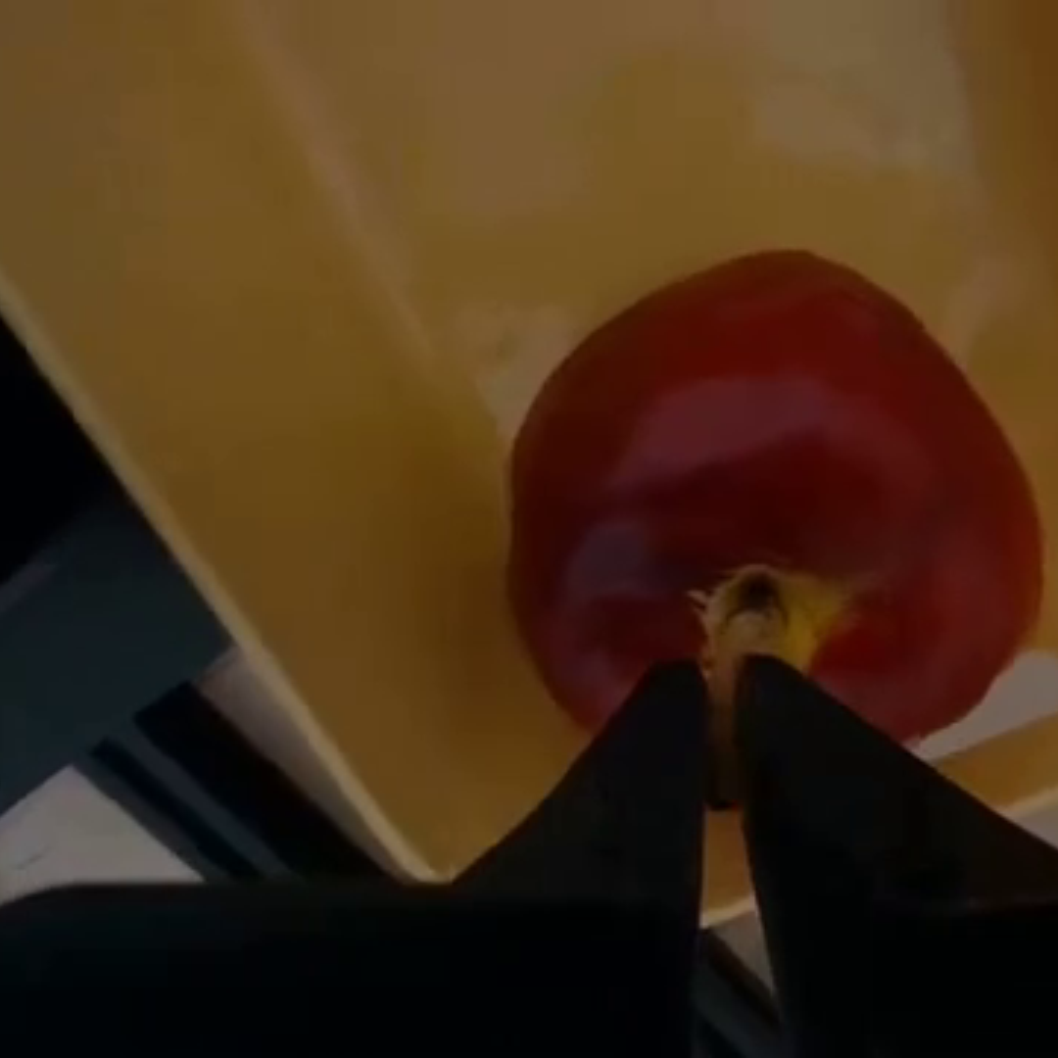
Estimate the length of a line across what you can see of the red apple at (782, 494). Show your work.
Real size ≈ 6.6 cm
Opposite edges: (511, 487), (1028, 501)
Apparent size = sqrt((1028 - 511)^2 + (501 - 487)^2) = 517 px
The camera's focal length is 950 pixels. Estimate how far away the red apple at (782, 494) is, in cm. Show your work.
Depth = focal length * real size / apparent size = 950 * 6.6 / 517 = 12.1 cm
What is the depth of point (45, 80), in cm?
12.7
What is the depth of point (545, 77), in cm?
16.9
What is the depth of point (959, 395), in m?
0.117
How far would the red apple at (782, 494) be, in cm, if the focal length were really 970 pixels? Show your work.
Depth = focal length * real size / apparent size = 970 * 6.6 / 517 = 12.4 cm
